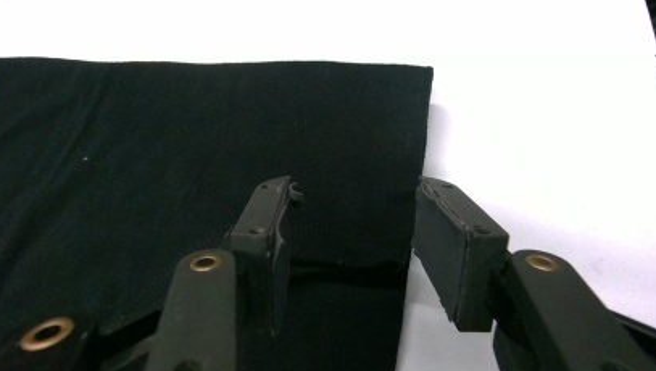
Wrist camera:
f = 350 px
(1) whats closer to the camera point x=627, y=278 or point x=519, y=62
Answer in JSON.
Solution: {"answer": "point x=627, y=278"}
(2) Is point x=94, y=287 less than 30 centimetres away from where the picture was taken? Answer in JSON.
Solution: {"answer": true}
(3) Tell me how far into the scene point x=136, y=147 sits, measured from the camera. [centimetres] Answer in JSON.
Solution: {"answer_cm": 18.4}
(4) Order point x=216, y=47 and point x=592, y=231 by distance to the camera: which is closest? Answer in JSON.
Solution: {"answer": "point x=592, y=231"}
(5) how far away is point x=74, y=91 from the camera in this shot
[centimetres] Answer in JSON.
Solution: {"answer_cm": 21.2}
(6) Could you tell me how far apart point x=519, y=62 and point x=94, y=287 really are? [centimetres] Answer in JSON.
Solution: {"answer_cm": 21.7}
